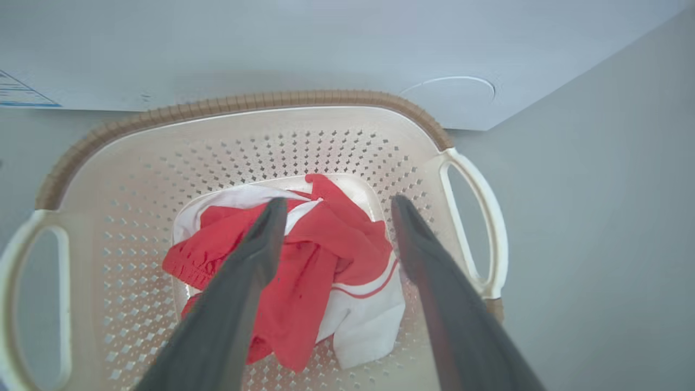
**Question:** Straight-line distance, pixel (310, 35) to the basket @ (271, 146), in mm? Return JSON.
**Answer:** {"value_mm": 107}

**Question:** Straight-line distance, pixel (392, 79) to the clothes @ (304, 261), in mm? Return JSON.
**Answer:** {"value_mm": 179}

**Question:** Straight-line distance, pixel (449, 212) to pixel (128, 270), in mm? Return JSON.
**Answer:** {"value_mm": 280}

**Question:** Straight-line distance, pixel (617, 302) to pixel (543, 18), in mm? Return JSON.
**Answer:** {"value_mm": 449}

**Question:** Which of the basket @ (271, 146) or pixel (310, 35) is the shorter distance from the camera? Return JSON.
**Answer:** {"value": "pixel (310, 35)"}

